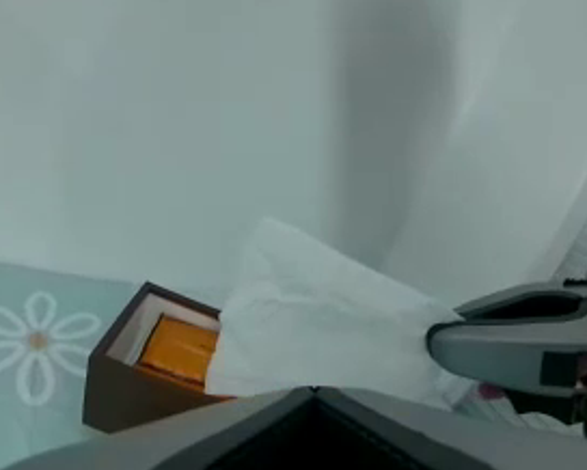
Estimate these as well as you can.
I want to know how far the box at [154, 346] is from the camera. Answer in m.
0.287 m
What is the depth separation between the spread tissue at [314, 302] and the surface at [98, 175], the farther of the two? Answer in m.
0.209 m
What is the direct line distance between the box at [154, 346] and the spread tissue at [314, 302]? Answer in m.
0.191 m
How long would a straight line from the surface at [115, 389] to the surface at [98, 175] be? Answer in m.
0.273 m
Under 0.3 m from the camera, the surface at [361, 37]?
no
